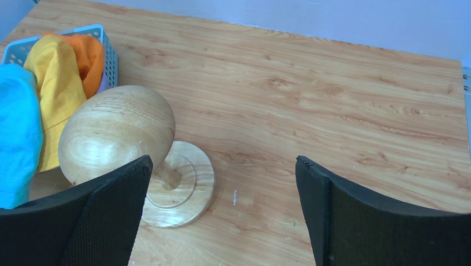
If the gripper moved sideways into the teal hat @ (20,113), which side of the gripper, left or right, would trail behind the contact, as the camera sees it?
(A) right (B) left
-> (A)
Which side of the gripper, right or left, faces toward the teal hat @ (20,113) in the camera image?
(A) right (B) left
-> (B)
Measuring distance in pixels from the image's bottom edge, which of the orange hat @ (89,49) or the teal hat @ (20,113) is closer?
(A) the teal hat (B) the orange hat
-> (A)
